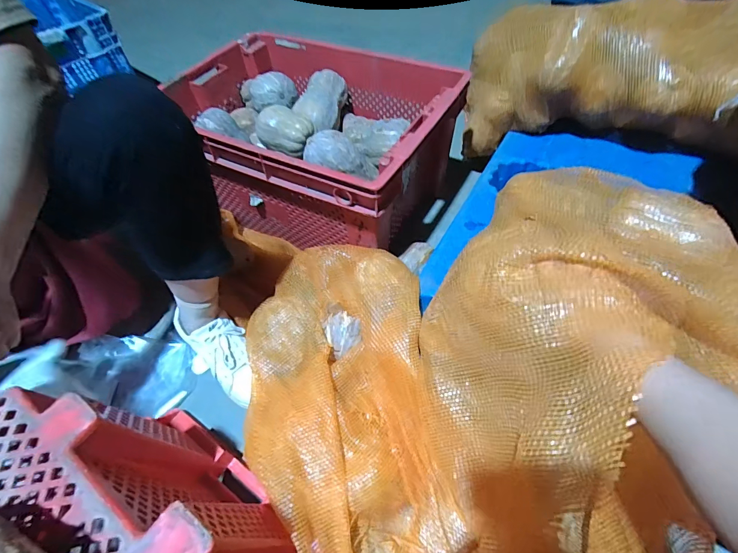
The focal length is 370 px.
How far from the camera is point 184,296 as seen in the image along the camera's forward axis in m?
0.630

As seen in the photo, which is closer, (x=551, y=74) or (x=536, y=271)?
(x=536, y=271)

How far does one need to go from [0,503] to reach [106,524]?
0.363ft

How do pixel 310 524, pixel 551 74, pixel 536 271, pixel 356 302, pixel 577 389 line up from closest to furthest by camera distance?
pixel 577 389 < pixel 536 271 < pixel 310 524 < pixel 356 302 < pixel 551 74

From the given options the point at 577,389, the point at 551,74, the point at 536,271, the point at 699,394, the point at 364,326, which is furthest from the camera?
the point at 551,74

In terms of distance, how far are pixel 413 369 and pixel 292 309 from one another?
0.830ft

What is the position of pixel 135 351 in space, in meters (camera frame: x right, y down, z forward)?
(-0.480, 0.155, 0.759)

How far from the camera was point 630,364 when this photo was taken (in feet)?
0.993

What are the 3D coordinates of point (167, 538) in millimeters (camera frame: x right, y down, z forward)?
(-169, 220, 310)

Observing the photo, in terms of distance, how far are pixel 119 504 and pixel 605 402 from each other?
43.2cm

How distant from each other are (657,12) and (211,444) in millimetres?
1227

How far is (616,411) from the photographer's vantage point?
29.1 cm

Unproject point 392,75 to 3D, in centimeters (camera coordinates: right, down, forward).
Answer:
(5.6, -47.7, 87.5)

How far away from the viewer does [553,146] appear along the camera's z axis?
2.911ft

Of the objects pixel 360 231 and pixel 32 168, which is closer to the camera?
pixel 32 168

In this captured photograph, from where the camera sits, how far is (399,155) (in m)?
0.619

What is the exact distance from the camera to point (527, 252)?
1.395 ft

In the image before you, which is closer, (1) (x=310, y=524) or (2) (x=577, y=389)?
(2) (x=577, y=389)

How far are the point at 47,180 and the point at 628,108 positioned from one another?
3.405ft

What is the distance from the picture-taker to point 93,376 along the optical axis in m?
0.724

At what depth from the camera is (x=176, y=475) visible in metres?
0.481

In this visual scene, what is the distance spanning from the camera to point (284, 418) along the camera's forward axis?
1.839 ft

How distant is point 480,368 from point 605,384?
167mm
